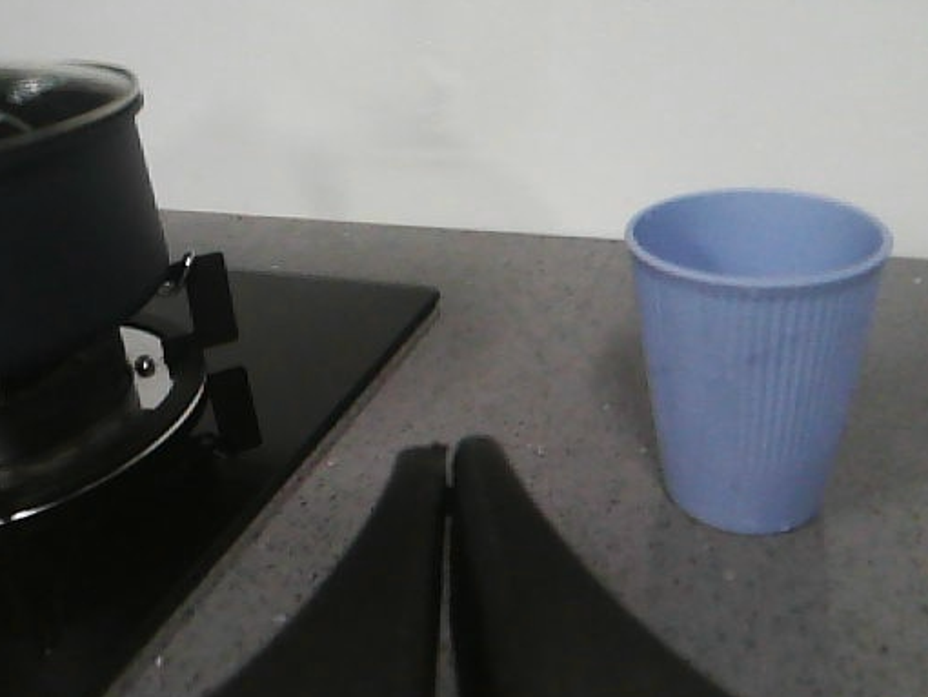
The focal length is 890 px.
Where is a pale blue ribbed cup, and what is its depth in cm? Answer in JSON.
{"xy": [719, 364], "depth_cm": 27.6}
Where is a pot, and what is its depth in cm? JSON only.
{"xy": [15, 242], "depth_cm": 32.1}
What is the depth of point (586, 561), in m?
0.311
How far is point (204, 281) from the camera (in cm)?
43.7
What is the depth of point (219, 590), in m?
0.315
